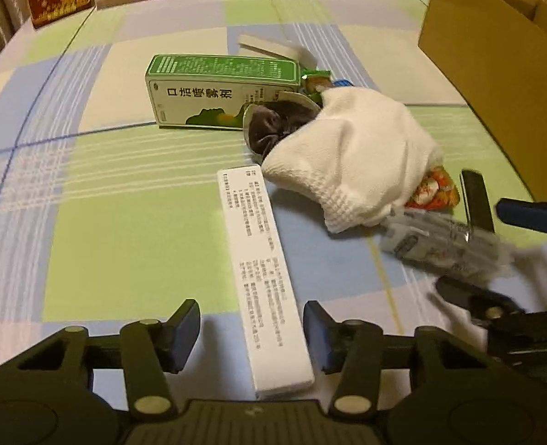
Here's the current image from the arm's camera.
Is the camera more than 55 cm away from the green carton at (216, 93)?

nope

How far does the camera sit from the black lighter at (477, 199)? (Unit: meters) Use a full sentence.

The range from the camera to the black lighter at (477, 199) is 0.240 m.

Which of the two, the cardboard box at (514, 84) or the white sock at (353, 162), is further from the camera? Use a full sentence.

Comparing the cardboard box at (514, 84) with the white sock at (353, 162), the object at greater depth is the cardboard box.

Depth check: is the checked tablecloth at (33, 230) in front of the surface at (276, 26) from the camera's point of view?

yep

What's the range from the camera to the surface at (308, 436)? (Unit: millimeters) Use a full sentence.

Measured from the camera, the surface at (308, 436) is 53 mm away.

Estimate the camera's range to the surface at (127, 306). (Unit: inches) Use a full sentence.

The z-distance from the camera to the surface at (127, 306) is 7.3 in.

